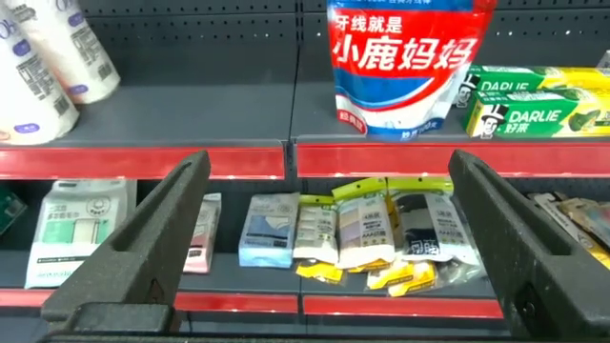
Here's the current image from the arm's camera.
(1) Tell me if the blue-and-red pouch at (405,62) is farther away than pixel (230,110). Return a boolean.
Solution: false
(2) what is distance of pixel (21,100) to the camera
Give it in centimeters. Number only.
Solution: 36
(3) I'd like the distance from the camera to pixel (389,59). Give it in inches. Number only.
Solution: 12
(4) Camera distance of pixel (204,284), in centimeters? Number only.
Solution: 69
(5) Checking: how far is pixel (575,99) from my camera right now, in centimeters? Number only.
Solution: 33
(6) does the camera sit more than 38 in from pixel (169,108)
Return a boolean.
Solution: false
